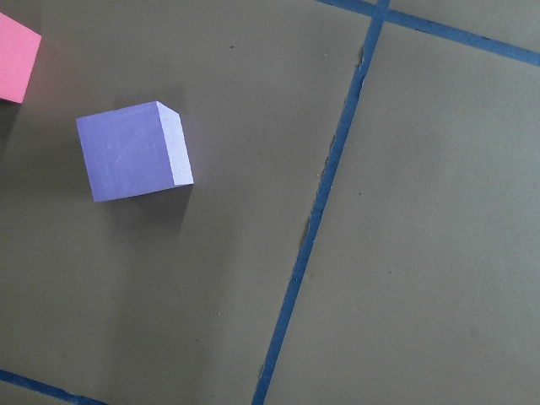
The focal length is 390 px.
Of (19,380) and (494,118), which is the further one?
(19,380)

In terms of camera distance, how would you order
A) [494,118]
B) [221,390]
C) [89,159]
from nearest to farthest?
[89,159] → [494,118] → [221,390]

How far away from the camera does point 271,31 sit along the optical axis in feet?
1.06

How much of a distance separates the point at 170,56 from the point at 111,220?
14.9cm

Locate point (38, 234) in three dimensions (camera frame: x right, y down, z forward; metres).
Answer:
(-0.204, 0.029, 0.342)

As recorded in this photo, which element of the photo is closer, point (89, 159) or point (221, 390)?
point (89, 159)

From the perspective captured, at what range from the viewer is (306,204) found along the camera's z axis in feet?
1.09

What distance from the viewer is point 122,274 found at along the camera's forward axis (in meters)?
0.34

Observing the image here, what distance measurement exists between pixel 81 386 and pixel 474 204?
0.38 meters

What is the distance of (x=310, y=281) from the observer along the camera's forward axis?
336 millimetres

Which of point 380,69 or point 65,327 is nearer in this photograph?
point 380,69

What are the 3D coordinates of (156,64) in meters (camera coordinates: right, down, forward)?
(-0.096, -0.115, 0.328)

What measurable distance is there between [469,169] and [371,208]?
87 millimetres

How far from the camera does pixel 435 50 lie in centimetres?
31.9

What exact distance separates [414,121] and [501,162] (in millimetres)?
80

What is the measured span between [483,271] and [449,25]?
0.676 feet

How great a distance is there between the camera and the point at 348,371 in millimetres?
341

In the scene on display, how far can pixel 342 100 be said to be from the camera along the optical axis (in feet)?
1.06

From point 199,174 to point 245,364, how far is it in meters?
0.17

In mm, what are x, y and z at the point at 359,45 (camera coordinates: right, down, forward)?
(72, -128, 321)

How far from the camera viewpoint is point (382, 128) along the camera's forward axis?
1.066 ft

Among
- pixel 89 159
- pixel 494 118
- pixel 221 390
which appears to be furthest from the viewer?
pixel 221 390

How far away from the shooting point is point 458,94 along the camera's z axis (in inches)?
12.63
